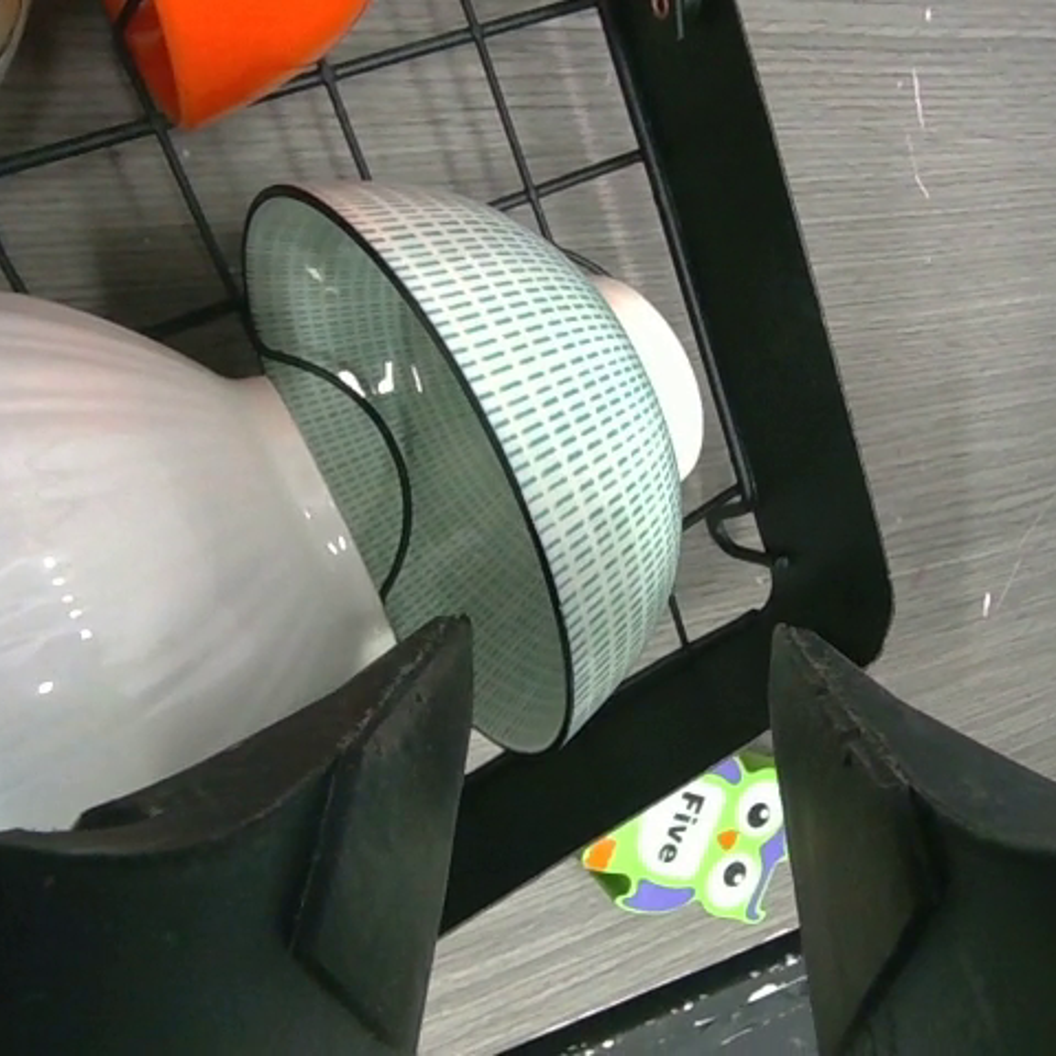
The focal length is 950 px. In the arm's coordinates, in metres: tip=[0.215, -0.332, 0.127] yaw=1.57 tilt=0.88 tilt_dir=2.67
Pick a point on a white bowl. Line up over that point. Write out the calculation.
White bowl: pixel (416, 298)
Where the gripper would land: (612, 645)
Error right in the image: about -0.030 m
Error up in the image: about 0.052 m
Image right, in the arm's axes = (cos(yaw), sin(yaw)) = (cos(1.57), sin(1.57)) = (0.001, 1.000)
Image up, in the arm's axes = (-sin(yaw), cos(yaw)) = (-1.000, 0.001)
Move = error right * image right + error up * image up = -0.030 * (0.001, 1.000) + 0.052 * (-1.000, 0.001) = (-0.052, -0.030) m
Goal = tip + move = (0.215, -0.332) + (-0.052, -0.030) = (0.163, -0.362) m
Distance to move = sqrt((-0.052)^2 + (-0.030)^2) = 0.060 m
Lined up to begin with (within 0.02 m)? 0.060 >= 0.02, so no
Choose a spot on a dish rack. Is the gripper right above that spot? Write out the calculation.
Dish rack: pixel (689, 709)
Where the gripper would land: (612, 645)
Error right in the image: about 0.052 m
Error up in the image: about -0.034 m
Image right, in the arm's axes = (cos(yaw), sin(yaw)) = (cos(1.57), sin(1.57)) = (0.001, 1.000)
Image up, in the arm's axes = (-sin(yaw), cos(yaw)) = (-1.000, 0.001)
Move = error right * image right + error up * image up = 0.052 * (0.001, 1.000) + (-0.034) * (-1.000, 0.001) = (0.034, 0.052) m
Goal = tip + move = (0.215, -0.332) + (0.034, 0.052) = (0.249, -0.280) m
Distance to move = sqrt(0.034^2 + 0.052^2) = 0.062 m
Lined up (within 0.02 m)? 0.062 >= 0.02, so no
